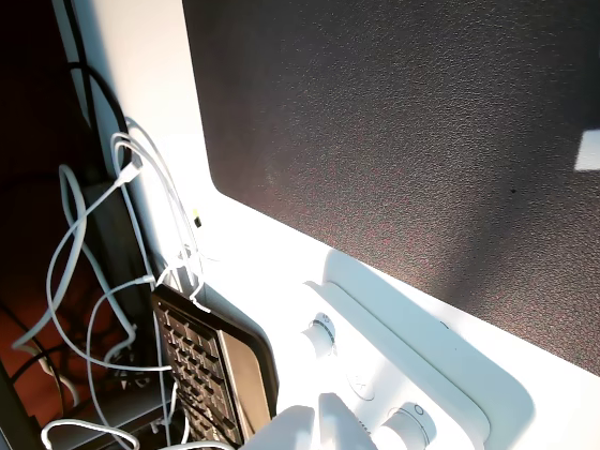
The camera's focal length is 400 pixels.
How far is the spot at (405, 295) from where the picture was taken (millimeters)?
around 120mm
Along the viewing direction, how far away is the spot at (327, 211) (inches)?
around 5.4in
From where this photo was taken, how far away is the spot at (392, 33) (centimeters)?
around 9.7cm
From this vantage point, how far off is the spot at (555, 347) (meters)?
around 0.084m
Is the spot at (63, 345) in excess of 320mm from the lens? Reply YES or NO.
YES
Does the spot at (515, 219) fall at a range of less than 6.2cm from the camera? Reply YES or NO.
NO
